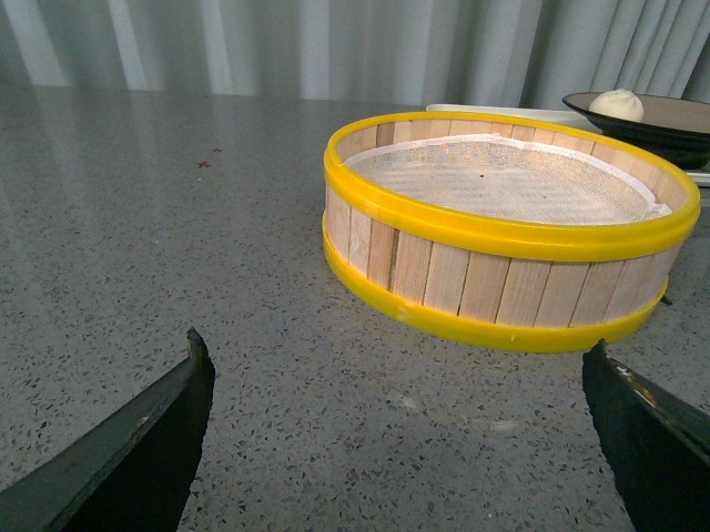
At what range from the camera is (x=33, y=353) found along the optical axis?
200mm

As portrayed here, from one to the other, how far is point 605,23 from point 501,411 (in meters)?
0.69

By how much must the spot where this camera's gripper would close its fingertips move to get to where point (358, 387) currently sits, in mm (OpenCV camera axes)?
(-7, 28, 90)

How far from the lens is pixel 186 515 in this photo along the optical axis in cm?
14.1

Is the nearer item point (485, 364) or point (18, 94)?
point (485, 364)

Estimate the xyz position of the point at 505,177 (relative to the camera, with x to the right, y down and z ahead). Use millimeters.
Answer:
(118, -74, 346)

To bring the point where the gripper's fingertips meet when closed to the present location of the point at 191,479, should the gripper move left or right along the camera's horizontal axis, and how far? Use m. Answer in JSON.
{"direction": "left", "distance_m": 0.042}

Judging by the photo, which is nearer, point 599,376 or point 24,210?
point 599,376

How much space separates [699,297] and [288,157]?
36.1 cm

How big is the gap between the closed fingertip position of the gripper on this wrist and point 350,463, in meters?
0.08

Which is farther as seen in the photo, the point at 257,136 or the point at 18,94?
the point at 18,94

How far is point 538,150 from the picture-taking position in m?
0.36

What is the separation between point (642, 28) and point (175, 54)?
0.72 meters

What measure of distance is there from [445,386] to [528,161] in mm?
241

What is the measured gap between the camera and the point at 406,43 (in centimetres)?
68.7

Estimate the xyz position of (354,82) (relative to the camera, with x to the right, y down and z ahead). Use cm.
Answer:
(0.0, -31.6, 73.3)

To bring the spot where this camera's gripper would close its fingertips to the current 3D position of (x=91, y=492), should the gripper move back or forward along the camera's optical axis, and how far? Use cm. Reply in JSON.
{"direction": "back", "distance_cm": 4.2}

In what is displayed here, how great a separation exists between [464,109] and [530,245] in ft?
1.79

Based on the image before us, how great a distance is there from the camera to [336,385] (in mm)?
191

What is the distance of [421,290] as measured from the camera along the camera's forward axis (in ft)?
0.71

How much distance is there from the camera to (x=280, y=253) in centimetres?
28.8

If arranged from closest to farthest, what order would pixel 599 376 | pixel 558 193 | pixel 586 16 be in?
1. pixel 599 376
2. pixel 558 193
3. pixel 586 16

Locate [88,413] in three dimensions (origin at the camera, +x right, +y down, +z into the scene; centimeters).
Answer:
(-10.5, 5.6, 17.3)

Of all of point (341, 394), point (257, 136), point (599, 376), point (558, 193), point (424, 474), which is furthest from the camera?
point (257, 136)

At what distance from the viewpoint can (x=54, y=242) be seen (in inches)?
11.28

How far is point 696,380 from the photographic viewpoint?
8.07 inches

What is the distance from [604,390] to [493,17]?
2.320 ft
